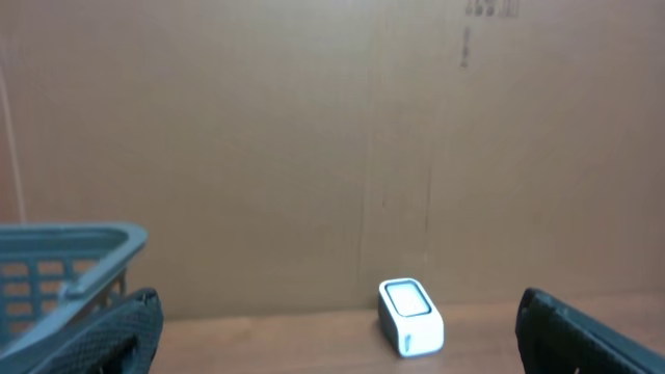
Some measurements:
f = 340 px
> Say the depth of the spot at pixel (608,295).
80.6cm
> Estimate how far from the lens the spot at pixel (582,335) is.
6.7cm
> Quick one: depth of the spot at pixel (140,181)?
64.3cm
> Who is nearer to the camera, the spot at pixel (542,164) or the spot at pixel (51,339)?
The spot at pixel (51,339)
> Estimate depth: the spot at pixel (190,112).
62.8cm
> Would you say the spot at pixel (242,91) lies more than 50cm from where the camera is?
Yes
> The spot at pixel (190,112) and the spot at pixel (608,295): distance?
102.8cm
